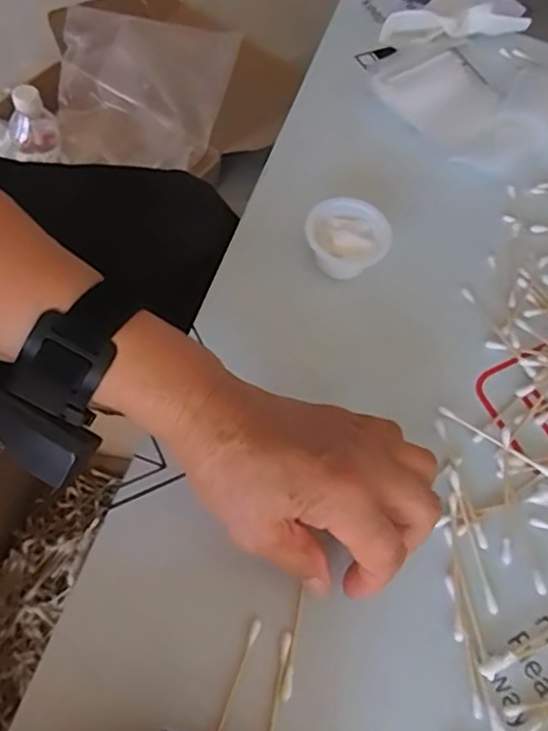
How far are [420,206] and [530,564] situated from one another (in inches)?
9.69

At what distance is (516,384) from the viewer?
1.285 ft

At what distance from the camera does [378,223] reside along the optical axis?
404mm

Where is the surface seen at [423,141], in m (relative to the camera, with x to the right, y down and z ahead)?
(0.113, -0.169, 0.473)

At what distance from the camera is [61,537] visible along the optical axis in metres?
0.702

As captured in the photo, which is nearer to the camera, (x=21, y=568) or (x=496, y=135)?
(x=496, y=135)

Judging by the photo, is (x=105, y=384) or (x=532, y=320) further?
(x=532, y=320)

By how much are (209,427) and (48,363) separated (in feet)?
0.248

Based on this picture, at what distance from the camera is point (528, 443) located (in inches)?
14.86

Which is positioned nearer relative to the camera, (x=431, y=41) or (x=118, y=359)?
(x=118, y=359)

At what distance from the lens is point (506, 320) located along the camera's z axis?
41.1cm

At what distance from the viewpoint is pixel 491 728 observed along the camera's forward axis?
12.19 inches

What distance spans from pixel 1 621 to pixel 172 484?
421 mm

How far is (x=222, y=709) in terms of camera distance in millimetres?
306

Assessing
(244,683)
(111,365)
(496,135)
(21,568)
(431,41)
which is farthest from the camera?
(21,568)

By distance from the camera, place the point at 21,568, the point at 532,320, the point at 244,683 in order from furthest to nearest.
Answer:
1. the point at 21,568
2. the point at 532,320
3. the point at 244,683

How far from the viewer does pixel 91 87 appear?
0.983 m

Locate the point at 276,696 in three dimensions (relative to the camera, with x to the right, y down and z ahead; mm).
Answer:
(1, 154, 309)

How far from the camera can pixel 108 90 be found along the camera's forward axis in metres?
0.980

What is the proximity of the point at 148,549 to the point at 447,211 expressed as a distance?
30.1 centimetres

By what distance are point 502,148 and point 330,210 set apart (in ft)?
0.502

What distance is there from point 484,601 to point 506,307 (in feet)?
0.598

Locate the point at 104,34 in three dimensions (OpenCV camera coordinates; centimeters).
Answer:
(-26.0, -51.0, 96.3)
